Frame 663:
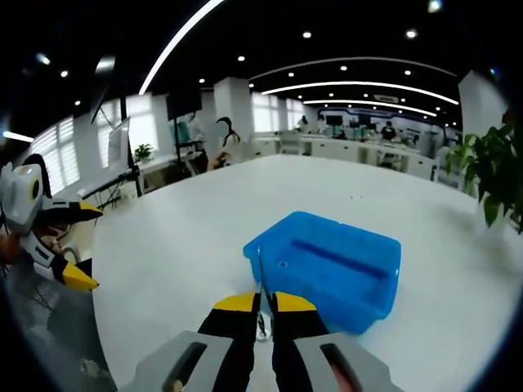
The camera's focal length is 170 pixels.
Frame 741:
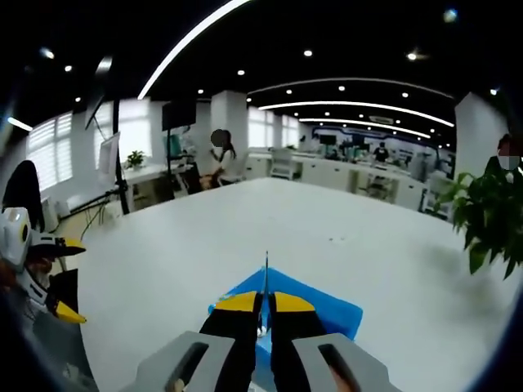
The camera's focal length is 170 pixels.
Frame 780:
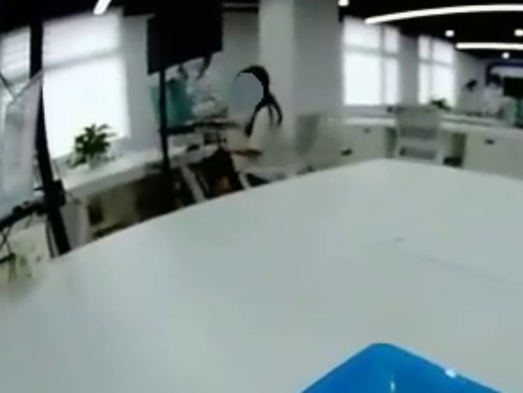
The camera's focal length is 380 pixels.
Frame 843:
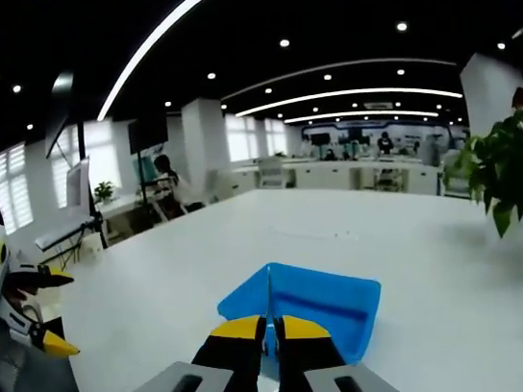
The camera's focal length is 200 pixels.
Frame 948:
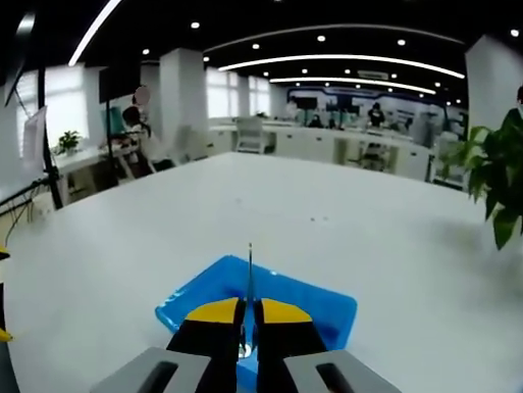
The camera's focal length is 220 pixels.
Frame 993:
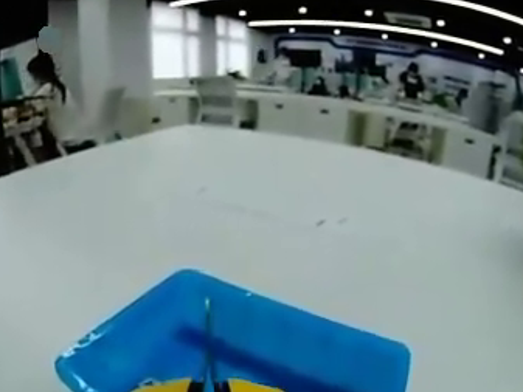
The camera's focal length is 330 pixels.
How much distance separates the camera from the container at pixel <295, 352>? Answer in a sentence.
Relative to the camera, the container at pixel <295, 352> sits at a depth of 0.19m.
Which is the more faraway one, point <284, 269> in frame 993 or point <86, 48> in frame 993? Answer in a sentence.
Depth comparison of point <284, 269> in frame 993 and point <86, 48> in frame 993: the farther is point <86, 48> in frame 993.
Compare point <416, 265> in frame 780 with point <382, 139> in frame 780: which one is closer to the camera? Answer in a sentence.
Of point <416, 265> in frame 780 and point <382, 139> in frame 780, the camera is closer to point <416, 265> in frame 780.
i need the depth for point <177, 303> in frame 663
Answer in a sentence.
Relative to the camera, point <177, 303> in frame 663 sits at a depth of 0.17m.
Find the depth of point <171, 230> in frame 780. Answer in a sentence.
In camera coordinates, point <171, 230> in frame 780 has a depth of 0.66m.
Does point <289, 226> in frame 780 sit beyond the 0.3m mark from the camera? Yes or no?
yes
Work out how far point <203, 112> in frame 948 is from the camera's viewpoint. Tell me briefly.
The scene depth at point <203, 112> in frame 948 is 4.28m.
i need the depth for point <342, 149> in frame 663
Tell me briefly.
The depth of point <342, 149> in frame 663 is 2.28m.
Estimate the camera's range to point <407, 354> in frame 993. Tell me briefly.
The depth of point <407, 354> in frame 993 is 0.16m.
